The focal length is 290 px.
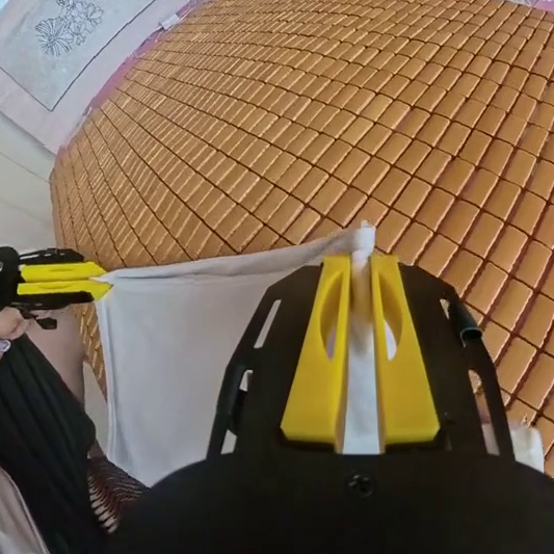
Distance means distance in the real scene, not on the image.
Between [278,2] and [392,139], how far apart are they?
55.0 centimetres

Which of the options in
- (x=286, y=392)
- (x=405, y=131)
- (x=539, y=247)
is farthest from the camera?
(x=405, y=131)

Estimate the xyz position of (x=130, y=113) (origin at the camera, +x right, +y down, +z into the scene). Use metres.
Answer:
(-0.363, -0.357, 0.588)

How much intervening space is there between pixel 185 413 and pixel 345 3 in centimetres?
66.2

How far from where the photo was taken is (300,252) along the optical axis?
260mm

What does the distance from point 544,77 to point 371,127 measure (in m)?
0.223

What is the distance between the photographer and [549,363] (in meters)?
0.142

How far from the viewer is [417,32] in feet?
0.926

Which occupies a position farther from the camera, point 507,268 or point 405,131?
point 405,131

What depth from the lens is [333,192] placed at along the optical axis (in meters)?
0.268

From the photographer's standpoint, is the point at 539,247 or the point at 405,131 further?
the point at 405,131

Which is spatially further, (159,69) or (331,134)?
(159,69)

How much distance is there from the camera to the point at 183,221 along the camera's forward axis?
1.172 ft

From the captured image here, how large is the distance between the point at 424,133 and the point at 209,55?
0.513 meters

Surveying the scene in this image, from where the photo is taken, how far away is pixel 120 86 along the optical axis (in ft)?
2.410

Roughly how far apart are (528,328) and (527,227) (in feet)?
0.278

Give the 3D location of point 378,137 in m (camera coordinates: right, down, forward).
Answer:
(0.098, -0.142, 0.261)

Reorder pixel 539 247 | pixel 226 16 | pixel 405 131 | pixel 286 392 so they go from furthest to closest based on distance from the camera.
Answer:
pixel 226 16, pixel 405 131, pixel 539 247, pixel 286 392

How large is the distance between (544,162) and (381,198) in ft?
0.527

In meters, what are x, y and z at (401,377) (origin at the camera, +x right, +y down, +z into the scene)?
(0.030, 0.026, 0.066)

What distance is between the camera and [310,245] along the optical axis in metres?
0.258

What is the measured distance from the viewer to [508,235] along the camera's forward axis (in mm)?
179

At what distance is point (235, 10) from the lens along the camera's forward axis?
0.570m
